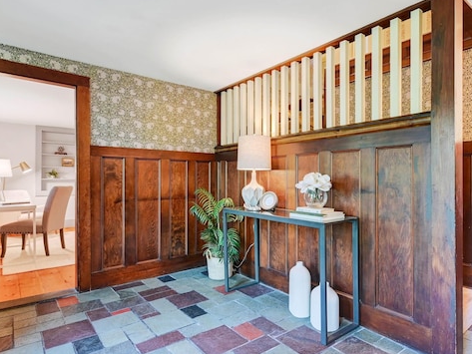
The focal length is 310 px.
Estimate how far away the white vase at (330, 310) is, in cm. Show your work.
Opposite edges: (327, 282), (327, 331)
Real size: about 35.6 cm
Size in pixels = 331 - 282 = 49 px
Depth = focal length * real size / size in pixels = 310 * 35.6 / 49 = 225.2 cm
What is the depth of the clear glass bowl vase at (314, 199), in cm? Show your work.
Opposite edges: (303, 198), (328, 198)
Real size: about 18.0 cm
Size in pixels = 328 - 303 = 25 px
Depth = focal length * real size / size in pixels = 310 * 18.0 / 25 = 223.2 cm
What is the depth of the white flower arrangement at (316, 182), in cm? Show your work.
Opposite edges: (295, 186), (331, 183)
Real size: about 26.8 cm
Size in pixels = sqrt((331 - 295)^2 + (186 - 183)^2) = 36 px
Depth = focal length * real size / size in pixels = 310 * 26.8 / 36 = 230.8 cm
